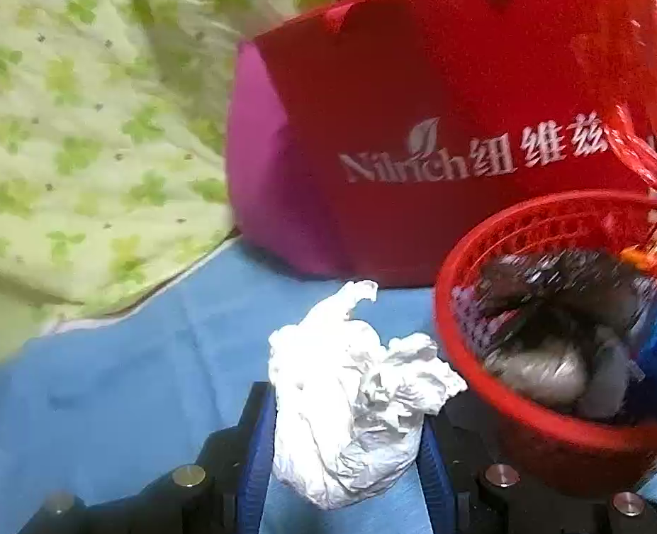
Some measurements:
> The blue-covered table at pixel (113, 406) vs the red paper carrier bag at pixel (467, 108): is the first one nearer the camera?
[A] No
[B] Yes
[A] No
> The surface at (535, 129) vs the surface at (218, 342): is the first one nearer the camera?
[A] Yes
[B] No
[A] Yes
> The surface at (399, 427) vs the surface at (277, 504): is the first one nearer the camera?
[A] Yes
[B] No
[A] Yes
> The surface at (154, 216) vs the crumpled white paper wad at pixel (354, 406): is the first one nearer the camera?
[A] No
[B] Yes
[A] No
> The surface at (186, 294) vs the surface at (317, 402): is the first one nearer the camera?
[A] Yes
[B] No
[B] No
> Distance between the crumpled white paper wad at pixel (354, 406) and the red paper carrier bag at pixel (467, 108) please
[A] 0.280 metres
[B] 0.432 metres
[A] 0.280 metres
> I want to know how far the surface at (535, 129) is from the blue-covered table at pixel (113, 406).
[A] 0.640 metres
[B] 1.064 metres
[A] 0.640 metres
